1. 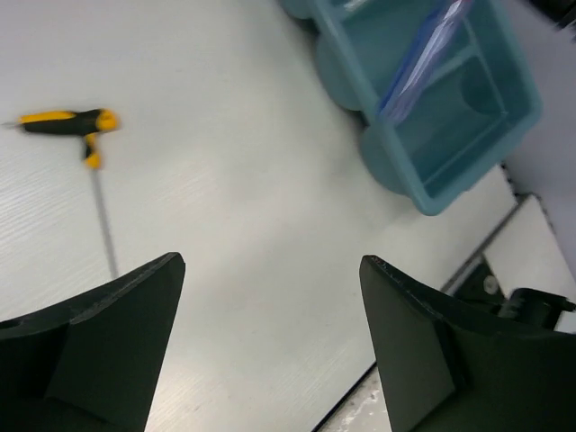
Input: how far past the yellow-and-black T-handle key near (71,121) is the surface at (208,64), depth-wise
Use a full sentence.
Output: The difference in camera distance, the surface at (208,64) minus the yellow-and-black T-handle key near (71,121), is 7cm.
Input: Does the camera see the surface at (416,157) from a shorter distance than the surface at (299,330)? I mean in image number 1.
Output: no
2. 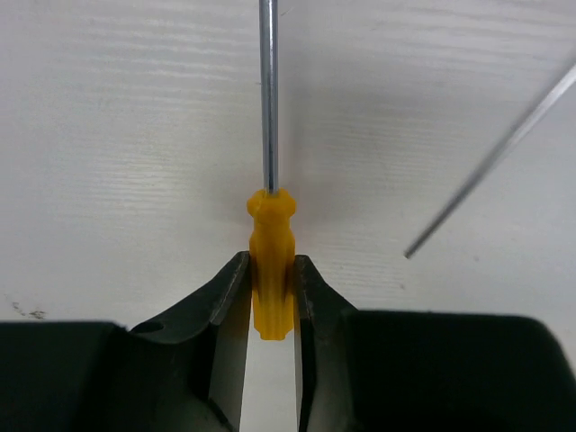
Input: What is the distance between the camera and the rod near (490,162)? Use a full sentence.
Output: The estimated depth of the rod near (490,162) from the camera is 14cm.
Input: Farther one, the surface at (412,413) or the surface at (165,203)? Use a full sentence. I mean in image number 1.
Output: Between the surface at (412,413) and the surface at (165,203), the one lying at greater depth is the surface at (165,203).
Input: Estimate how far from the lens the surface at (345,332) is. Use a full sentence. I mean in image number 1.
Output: The z-distance from the camera to the surface at (345,332) is 44cm.
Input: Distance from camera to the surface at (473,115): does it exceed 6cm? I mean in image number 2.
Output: yes
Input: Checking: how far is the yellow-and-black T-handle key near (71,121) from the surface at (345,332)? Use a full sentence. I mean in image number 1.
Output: The Euclidean distance from the yellow-and-black T-handle key near (71,121) to the surface at (345,332) measures 38cm.
